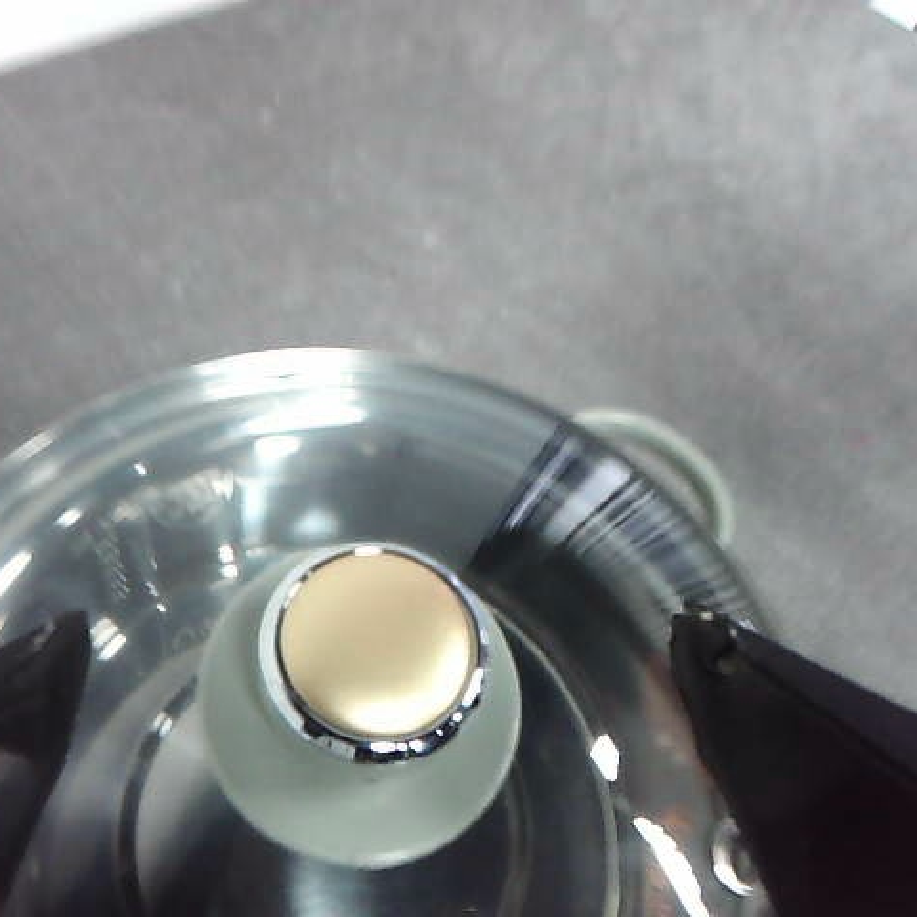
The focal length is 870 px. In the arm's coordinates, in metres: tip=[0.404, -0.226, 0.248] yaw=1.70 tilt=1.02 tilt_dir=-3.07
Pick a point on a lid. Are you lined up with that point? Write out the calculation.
Lid: pixel (182, 497)
Spot straight below the gripper: (363, 738)
Gap right in the image: about -0.054 m
Gap up in the image: about 0.101 m
Image right, in the arm's axes = (cos(yaw), sin(yaw)) = (cos(1.70), sin(1.70)) = (-0.129, 0.992)
Image up, in the arm's axes = (-sin(yaw), cos(yaw)) = (-0.992, -0.129)
Move = gap right * image right + gap up * image up = -0.054 * (-0.129, 0.992) + 0.101 * (-0.992, -0.129) = (-0.093, -0.067) m
Target = tip + move = (0.404, -0.226) + (-0.093, -0.067) = (0.311, -0.293) m
Length of the move = sqrt((-0.093)^2 + (-0.067)^2) = 0.115 m
Lined up (within 0.02 m)? 0.115 >= 0.02, so no
